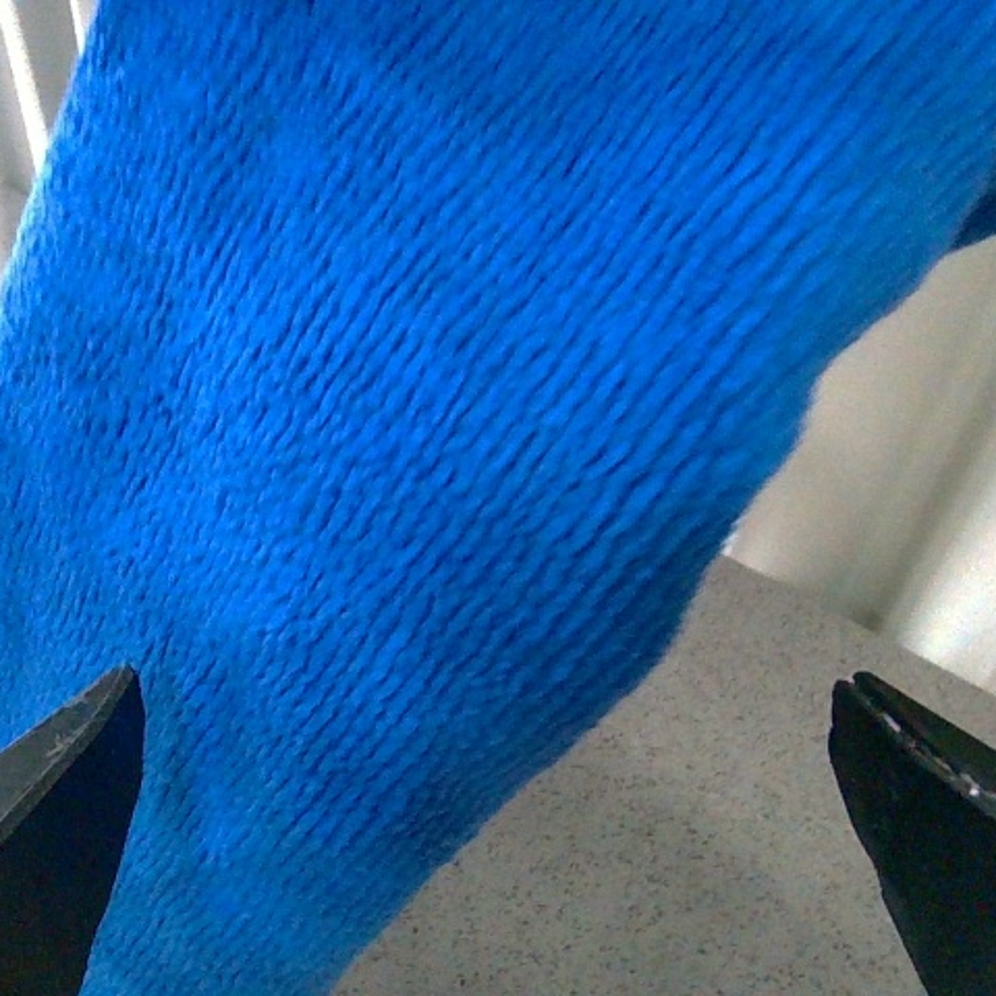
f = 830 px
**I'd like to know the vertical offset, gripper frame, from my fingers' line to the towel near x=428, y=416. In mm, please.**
35 up

